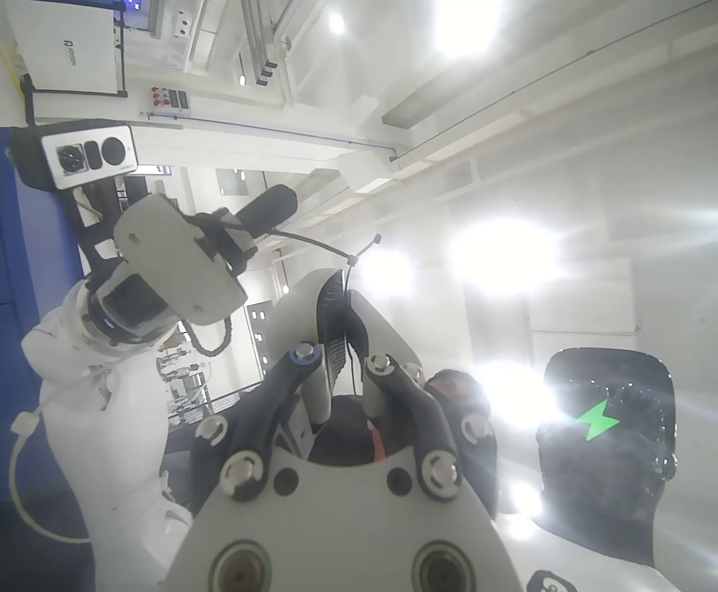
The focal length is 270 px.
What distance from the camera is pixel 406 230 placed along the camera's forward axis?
23.548ft

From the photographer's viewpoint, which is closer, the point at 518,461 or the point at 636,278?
the point at 636,278

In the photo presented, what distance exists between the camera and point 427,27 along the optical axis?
4.227 m

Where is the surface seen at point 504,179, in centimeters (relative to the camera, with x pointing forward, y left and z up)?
(569.2, -335.0, 252.2)

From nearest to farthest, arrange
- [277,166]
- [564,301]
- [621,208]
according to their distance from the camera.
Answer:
[621,208] → [564,301] → [277,166]

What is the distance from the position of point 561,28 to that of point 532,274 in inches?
164.84

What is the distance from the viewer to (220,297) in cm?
14.9

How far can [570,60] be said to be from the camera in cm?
373.6

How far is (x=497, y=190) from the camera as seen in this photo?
5.857 m

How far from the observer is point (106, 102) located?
3208 millimetres

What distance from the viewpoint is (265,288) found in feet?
30.250

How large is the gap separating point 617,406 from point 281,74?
19.744ft

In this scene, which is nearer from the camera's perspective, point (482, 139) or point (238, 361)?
point (482, 139)

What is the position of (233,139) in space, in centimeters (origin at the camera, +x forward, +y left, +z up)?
(436.3, 192.9, 260.8)

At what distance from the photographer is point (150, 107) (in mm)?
3508

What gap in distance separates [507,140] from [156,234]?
7.080 metres

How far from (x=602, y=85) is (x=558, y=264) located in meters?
2.972
